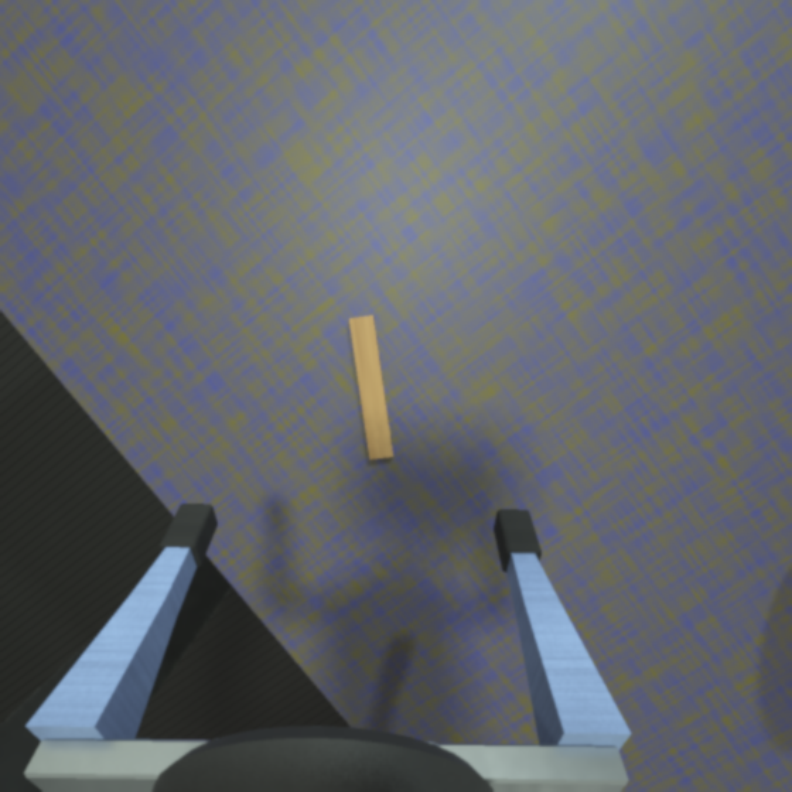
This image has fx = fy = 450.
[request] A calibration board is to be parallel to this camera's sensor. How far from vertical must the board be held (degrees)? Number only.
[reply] 82
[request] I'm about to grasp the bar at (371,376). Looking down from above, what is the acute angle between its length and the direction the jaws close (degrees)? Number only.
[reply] 81
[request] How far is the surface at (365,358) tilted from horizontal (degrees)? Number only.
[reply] 0
